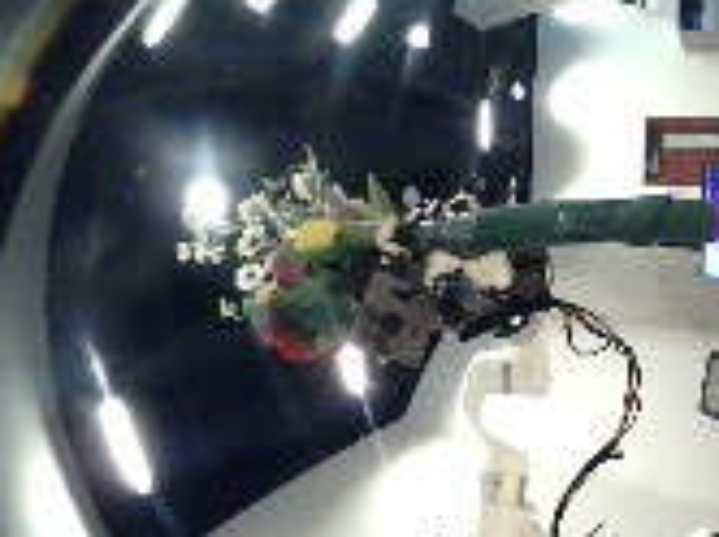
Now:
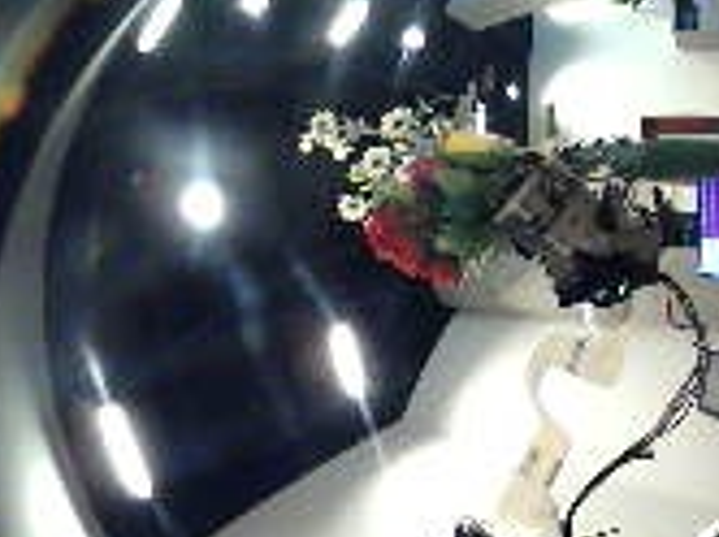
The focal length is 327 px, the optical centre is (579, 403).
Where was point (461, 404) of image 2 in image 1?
[462, 403]
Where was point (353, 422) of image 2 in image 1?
[354, 421]
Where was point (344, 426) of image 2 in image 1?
[345, 425]
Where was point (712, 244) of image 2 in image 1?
[715, 246]
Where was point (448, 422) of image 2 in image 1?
[450, 421]
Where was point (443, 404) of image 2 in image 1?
[445, 403]
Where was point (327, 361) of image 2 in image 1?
[328, 360]
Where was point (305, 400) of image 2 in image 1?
[306, 399]
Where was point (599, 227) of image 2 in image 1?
moved
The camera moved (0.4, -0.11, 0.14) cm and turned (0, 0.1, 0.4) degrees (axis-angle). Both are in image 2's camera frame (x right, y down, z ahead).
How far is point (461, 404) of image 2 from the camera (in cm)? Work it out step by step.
In image 1: (462, 403)
Lens distortion: small
Without the rotation = (462, 403) rotated by (0, -0.1, -0.4) degrees = (461, 404)
Shift in x = 461 - 461 = 0 px, too small to triangulate
Depth ≈ 249.0 cm
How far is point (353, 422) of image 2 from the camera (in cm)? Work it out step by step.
In image 1: (354, 421)
Lens distortion: too large to triangulate
Depth ≈ 226.2 cm
